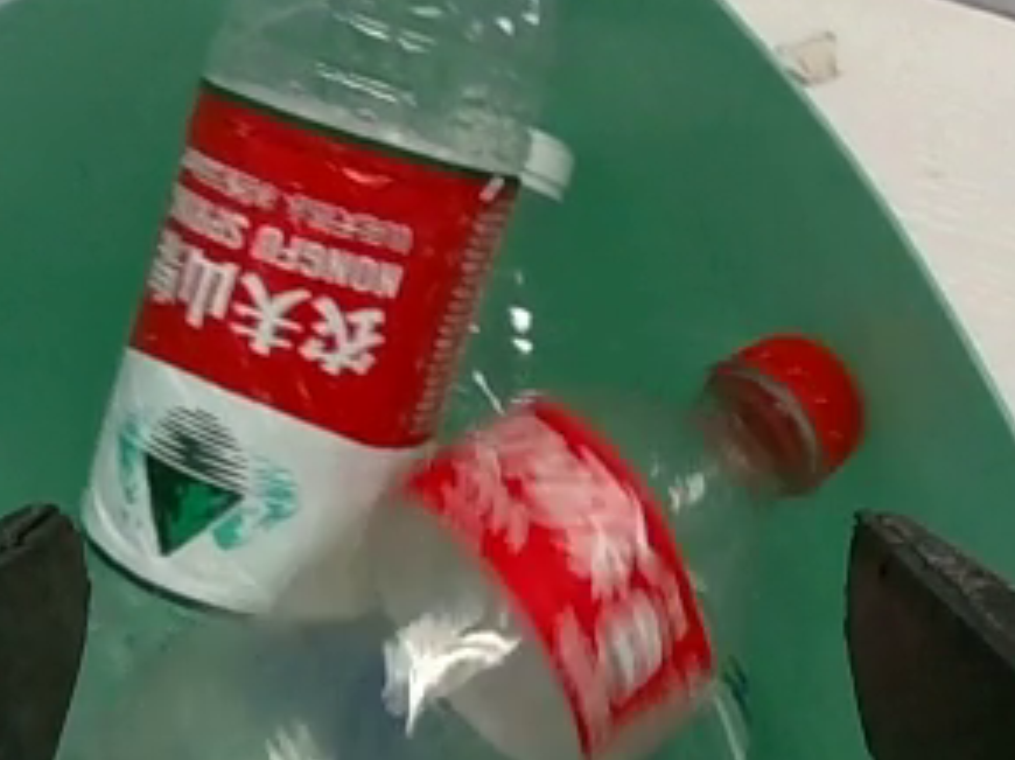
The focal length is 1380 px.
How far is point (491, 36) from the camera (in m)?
0.24
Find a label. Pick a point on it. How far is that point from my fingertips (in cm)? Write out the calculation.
Where the fingertips would meet: at (459, 543), depth ≈ 14.9 cm
Label: at (530, 488), depth ≈ 23.9 cm
Ahead = object depth - fingertip depth = 23.9 - 14.9 = 9.0 cm
Right of the fingertips ≈ 0.9 cm
Down from the fingertips ≈ 0.1 cm
Distance = √(ahead² + right² + down²) = √(9.0² + 0.9² + 0.1²) = 9.0 cm
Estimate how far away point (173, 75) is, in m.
0.29
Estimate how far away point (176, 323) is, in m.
0.24
